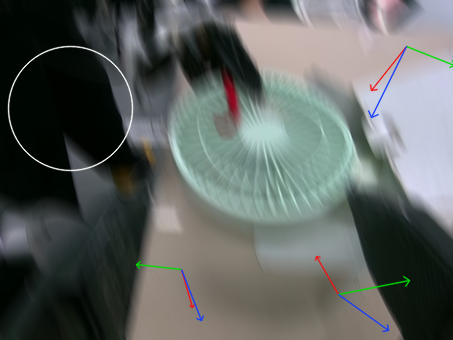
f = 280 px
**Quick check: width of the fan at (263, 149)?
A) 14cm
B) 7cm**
A) 14cm

